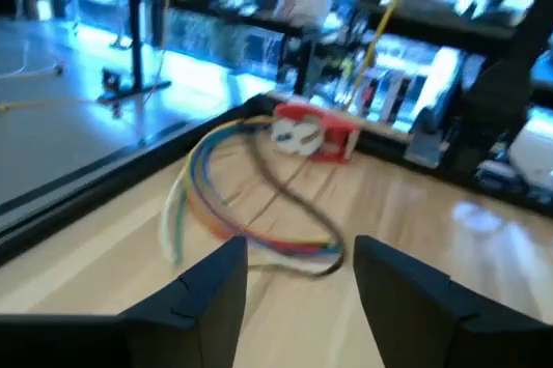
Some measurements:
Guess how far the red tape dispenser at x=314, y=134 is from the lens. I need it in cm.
50.1
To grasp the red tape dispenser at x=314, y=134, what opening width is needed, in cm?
7.7
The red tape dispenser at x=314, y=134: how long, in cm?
12.6
